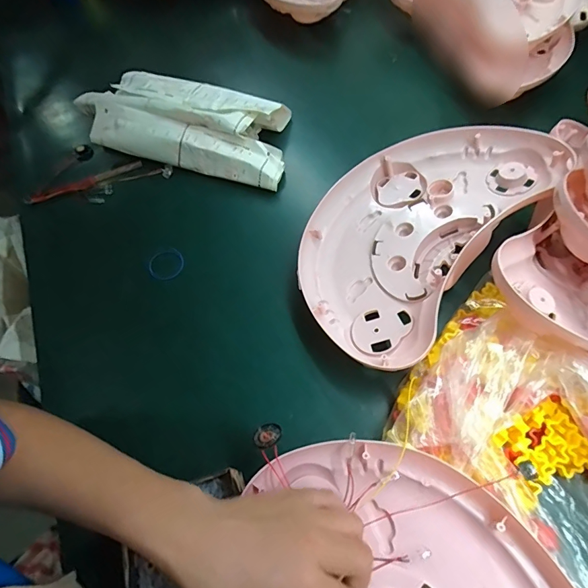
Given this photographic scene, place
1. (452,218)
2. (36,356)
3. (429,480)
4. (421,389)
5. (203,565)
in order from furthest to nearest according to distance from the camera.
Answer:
(36,356), (452,218), (421,389), (429,480), (203,565)

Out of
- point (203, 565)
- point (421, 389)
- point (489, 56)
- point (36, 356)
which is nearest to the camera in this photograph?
point (203, 565)

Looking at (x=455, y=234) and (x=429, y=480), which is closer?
(x=429, y=480)

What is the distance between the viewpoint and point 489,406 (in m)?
0.35

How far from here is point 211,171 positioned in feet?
1.82

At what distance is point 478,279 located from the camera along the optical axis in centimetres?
47.0

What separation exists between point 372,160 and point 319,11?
0.36 m

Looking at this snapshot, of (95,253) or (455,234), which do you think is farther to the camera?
(95,253)

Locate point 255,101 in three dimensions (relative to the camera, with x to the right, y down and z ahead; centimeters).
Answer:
(-6.0, -29.6, 60.6)

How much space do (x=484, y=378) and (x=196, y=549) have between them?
275 millimetres

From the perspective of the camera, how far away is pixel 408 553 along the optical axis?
32.0 cm

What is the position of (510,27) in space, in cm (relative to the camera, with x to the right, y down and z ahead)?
(35.3, -43.4, 63.9)

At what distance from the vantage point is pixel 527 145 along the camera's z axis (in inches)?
18.51

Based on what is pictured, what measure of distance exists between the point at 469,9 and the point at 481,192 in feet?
1.33

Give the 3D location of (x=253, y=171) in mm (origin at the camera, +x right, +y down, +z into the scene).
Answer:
(-57, -172, 549)

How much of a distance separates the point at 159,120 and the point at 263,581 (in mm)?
567

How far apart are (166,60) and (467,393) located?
896mm

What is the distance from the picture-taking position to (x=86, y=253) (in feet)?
1.79

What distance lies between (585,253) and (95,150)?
662 mm

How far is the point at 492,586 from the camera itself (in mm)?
308

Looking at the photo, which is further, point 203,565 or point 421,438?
point 421,438

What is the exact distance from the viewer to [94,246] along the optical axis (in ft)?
1.79

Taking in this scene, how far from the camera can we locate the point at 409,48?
2.313ft
